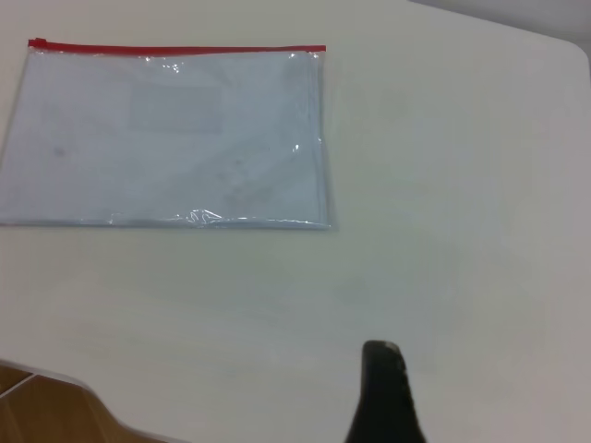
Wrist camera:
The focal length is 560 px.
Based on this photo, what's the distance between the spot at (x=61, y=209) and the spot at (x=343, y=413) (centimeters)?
30.9 centimeters

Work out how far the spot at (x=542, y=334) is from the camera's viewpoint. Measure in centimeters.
About 50.7 centimeters.

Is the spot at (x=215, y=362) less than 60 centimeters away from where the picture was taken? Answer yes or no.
Yes

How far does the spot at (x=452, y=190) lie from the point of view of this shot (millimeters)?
Depth: 575 millimeters.

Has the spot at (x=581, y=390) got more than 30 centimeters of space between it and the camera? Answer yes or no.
Yes

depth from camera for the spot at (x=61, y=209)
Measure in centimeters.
I'd say 51.7 centimeters.

